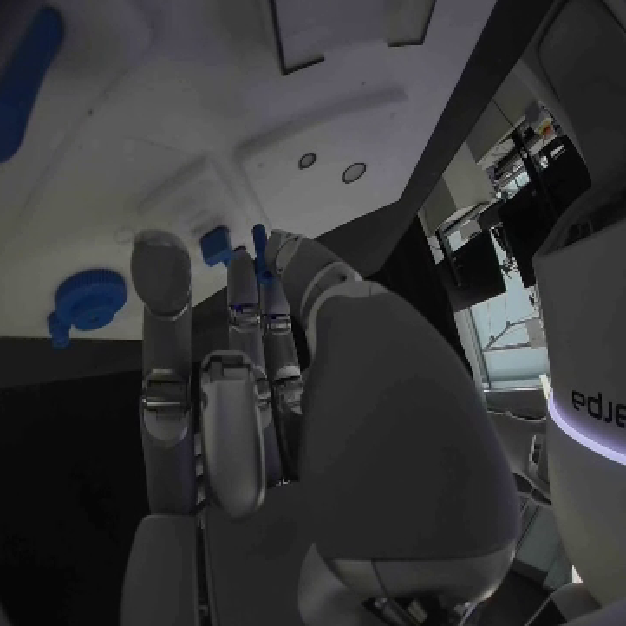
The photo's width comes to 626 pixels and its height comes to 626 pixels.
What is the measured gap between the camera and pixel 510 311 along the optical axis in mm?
2650

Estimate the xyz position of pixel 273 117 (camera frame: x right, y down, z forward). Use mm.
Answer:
(-22, -87, 113)

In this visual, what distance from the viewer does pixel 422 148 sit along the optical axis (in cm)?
19.2

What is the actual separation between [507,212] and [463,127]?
1.069 meters

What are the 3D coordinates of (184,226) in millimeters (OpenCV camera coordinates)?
(-90, -51, 149)

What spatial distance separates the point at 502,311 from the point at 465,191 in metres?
2.579

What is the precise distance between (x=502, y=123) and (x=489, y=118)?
0.203 ft

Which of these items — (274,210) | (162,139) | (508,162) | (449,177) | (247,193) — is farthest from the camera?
(449,177)

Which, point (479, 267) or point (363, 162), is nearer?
point (363, 162)

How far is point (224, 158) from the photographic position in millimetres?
122

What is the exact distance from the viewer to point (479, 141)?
0.753 meters

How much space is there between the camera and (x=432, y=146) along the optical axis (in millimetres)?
197

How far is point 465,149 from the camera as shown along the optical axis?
1145 mm

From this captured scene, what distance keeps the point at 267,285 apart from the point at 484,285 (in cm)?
160.5

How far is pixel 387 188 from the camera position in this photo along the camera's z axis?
0.239 m

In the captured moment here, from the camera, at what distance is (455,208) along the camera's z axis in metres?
1.150

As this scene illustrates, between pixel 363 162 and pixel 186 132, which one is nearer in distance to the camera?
pixel 186 132
